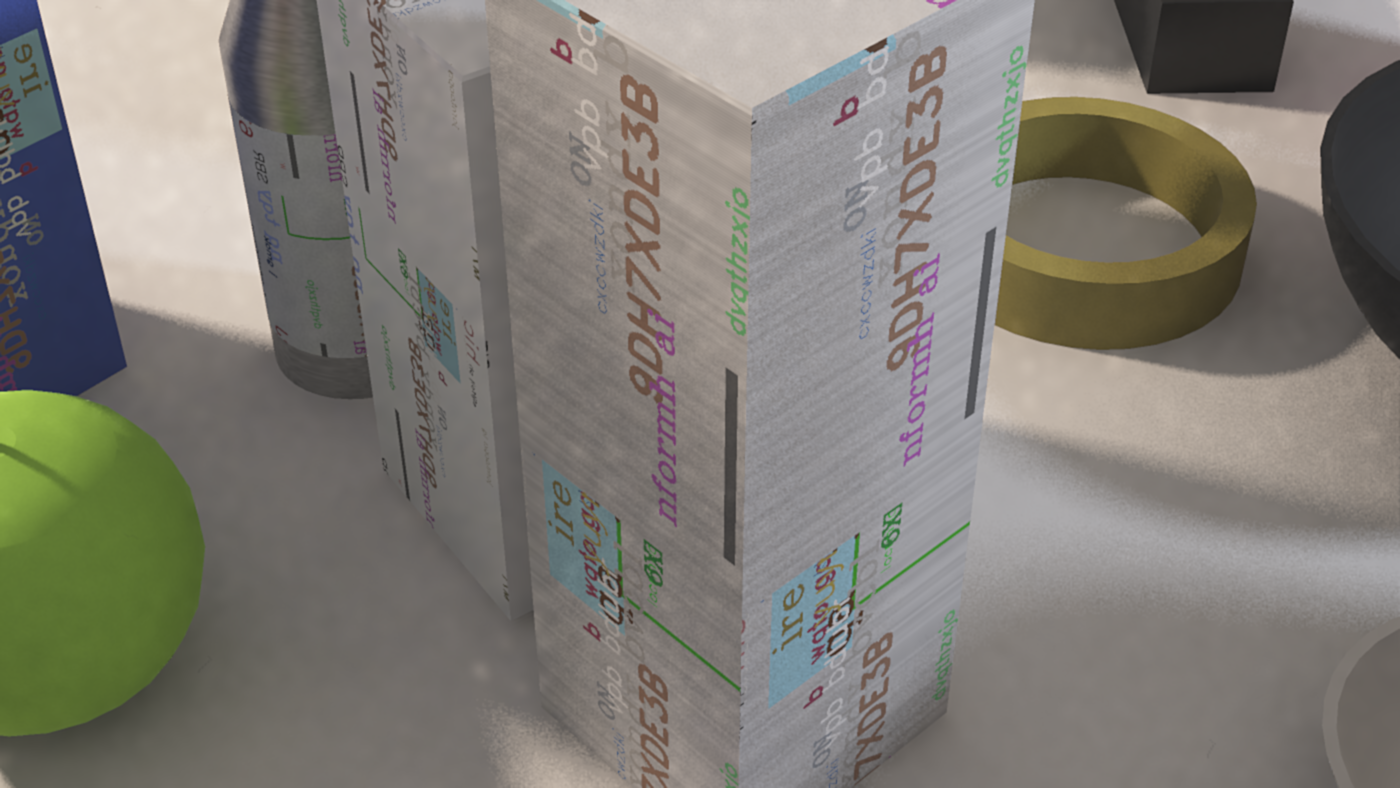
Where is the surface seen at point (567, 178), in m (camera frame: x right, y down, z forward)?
(-0.023, -0.038, 0.356)

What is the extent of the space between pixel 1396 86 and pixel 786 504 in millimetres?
298

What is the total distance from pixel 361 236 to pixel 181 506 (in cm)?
7.6

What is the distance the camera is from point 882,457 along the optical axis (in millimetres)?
390

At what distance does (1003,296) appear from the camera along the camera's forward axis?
1.882ft

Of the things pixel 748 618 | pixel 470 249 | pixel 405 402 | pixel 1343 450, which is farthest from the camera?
pixel 1343 450

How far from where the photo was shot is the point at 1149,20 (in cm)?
66.9

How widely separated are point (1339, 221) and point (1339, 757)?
15.9 cm

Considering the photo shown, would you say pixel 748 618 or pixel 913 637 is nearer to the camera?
pixel 748 618

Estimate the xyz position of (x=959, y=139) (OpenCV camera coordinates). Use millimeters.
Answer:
(46, -45, 353)

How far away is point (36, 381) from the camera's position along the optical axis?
1.784ft

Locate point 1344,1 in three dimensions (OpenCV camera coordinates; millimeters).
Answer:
(231, -141, 721)

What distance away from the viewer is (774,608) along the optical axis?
15.31 inches

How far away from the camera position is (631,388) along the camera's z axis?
1.224 ft

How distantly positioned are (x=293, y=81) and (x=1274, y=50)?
34.0 cm

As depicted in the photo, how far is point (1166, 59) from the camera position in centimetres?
66.6

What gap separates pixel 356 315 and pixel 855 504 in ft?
0.643

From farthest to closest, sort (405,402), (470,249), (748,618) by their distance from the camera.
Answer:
(405,402)
(470,249)
(748,618)

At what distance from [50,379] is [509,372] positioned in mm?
169

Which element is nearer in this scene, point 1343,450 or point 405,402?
point 405,402

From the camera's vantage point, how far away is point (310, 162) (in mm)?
505

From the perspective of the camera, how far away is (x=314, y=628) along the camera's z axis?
49.3 centimetres
